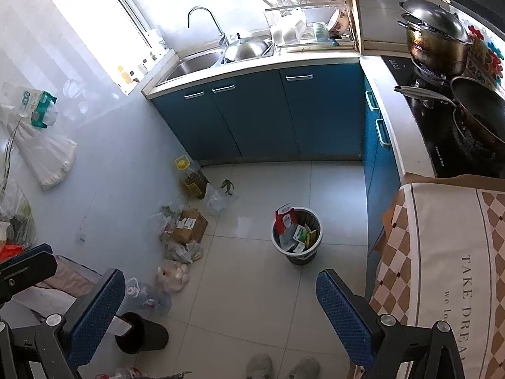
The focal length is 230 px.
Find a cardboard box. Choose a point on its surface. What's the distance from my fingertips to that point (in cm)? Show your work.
Where the fingertips would meet: at (223, 266), depth ≈ 12.9 cm
Cardboard box: at (191, 226), depth ≈ 142.7 cm
Forward = object depth - fingertip depth = 142.7 - 12.9 = 129.8 cm
Right of the fingertips ≈ -18.6 cm
Down from the fingertips ≈ 11.1 cm
Total distance = √(forward² + right² + down²) = √(129.8² + (-18.6)² + 11.1²) = 131.6 cm
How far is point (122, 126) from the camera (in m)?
1.18
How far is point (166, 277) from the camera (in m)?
1.35
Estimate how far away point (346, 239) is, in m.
1.11
